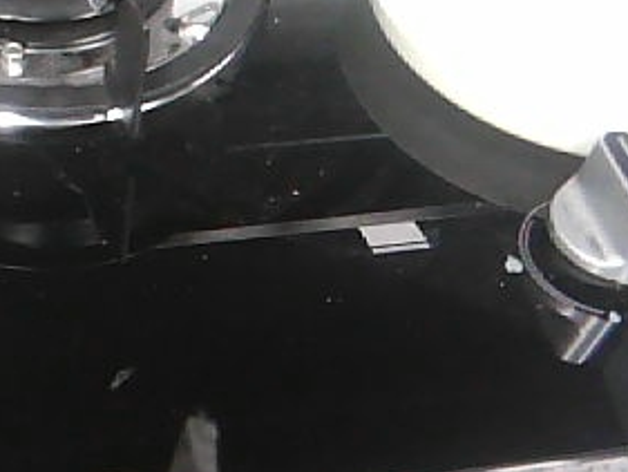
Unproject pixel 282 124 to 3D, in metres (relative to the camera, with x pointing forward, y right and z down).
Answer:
(0.404, -0.012, -0.041)

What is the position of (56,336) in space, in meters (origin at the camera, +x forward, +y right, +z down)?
(0.324, -0.077, 0.030)

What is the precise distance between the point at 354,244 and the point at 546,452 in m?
0.09

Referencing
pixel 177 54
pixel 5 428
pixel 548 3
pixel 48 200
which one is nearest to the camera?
pixel 5 428

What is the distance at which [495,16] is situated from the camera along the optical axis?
46.1 centimetres

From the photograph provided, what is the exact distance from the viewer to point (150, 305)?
33.9 cm

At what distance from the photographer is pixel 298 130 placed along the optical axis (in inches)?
15.91

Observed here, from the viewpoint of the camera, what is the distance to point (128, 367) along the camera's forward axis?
32.2 centimetres

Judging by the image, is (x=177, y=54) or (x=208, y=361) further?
(x=177, y=54)

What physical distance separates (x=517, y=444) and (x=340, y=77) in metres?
0.16

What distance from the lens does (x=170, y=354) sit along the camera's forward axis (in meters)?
0.33

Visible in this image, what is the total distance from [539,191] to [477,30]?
0.264ft

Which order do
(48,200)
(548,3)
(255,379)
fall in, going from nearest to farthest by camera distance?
1. (255,379)
2. (48,200)
3. (548,3)

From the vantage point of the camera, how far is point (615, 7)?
1.573ft

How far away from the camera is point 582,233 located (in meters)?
0.37

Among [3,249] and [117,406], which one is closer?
[117,406]

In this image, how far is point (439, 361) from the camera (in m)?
0.35

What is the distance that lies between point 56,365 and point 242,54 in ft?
0.53

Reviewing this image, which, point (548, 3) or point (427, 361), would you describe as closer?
point (427, 361)

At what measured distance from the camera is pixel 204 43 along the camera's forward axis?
0.41 m

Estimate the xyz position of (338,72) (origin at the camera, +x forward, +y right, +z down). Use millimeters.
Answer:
(429, 9, -62)

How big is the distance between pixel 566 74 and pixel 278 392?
189 millimetres

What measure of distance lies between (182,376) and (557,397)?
0.12 meters
